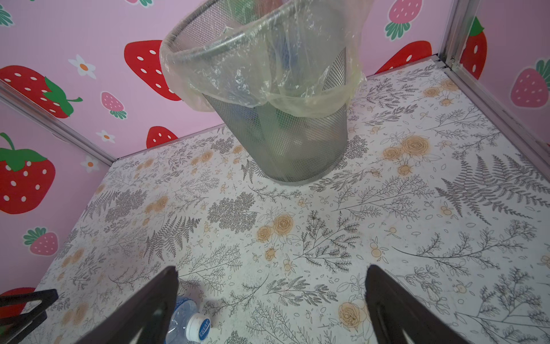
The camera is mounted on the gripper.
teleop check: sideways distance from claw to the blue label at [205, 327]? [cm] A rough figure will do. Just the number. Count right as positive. -10
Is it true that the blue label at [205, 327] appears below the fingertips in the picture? yes
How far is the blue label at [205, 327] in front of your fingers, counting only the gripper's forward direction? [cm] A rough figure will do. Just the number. 10
